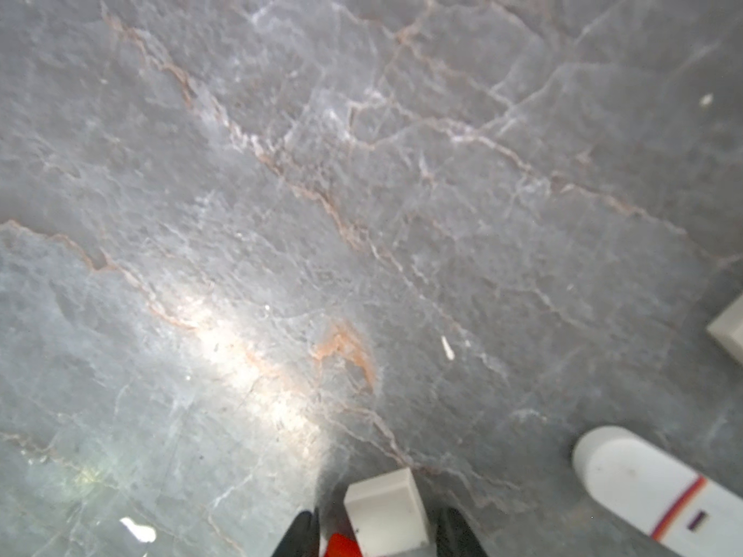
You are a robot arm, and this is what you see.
In three-dimensional space, how far apart are the white square cover at (x=386, y=520) and the white round-ended usb stick at (x=705, y=520) (cm)? Return JSON. -> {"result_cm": 7.2}
depth of the white square cover
(in cm) Return JSON. -> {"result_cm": 9.1}
Report the depth value at the white round-ended usb stick. (in cm) Return JSON. -> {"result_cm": 8.0}
Ignore everything else; how wide is the white square cover (cm)? Return JSON. -> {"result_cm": 1.9}
